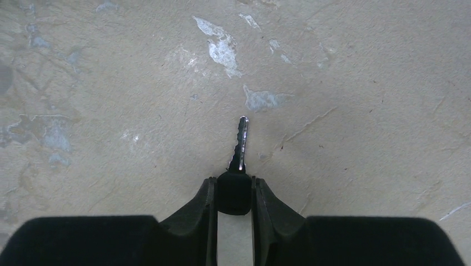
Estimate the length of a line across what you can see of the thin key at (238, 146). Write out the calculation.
Actual span ~ 3.5 cm
Endpoints: (236, 172), (242, 116)
Span in the image = sqrt((242 - 236)**2 + (172 - 116)**2) = 56 px
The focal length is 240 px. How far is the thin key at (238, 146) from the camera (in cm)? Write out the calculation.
Distance = focal length * actual span / span in the image = 240 * 3.5 / 56 = 15.0 cm
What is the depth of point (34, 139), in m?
0.16
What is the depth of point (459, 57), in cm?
13.9
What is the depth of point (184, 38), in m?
0.14
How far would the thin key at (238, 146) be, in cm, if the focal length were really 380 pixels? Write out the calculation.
Distance = focal length * actual span / span in the image = 380 * 3.5 / 56 = 23.8 cm
